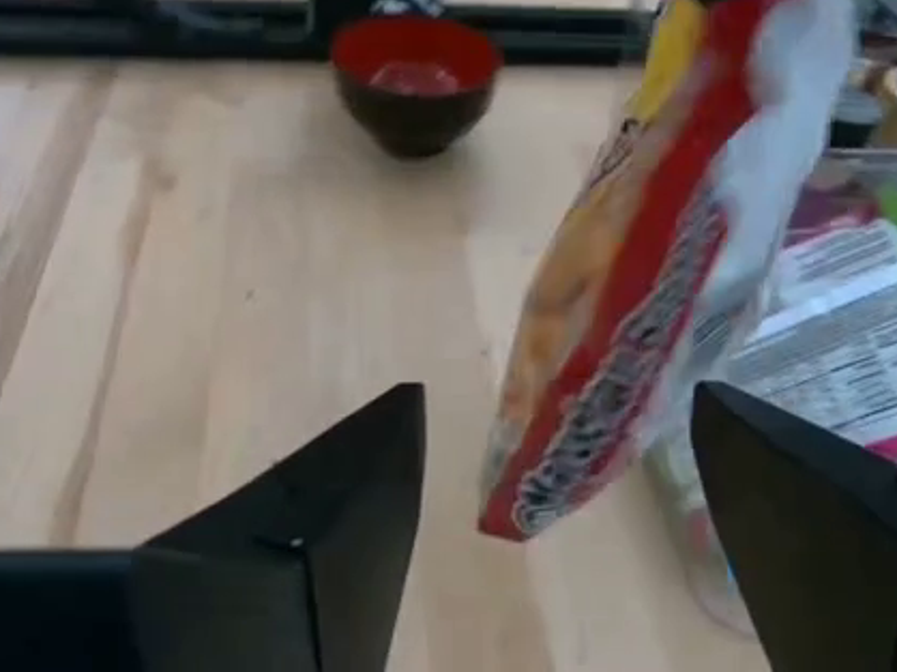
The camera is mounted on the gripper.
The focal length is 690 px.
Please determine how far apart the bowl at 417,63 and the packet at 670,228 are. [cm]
41.3 cm.

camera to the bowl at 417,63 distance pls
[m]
0.501 m.

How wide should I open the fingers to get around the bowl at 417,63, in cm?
9.9 cm.

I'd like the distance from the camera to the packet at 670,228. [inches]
5.0 in.

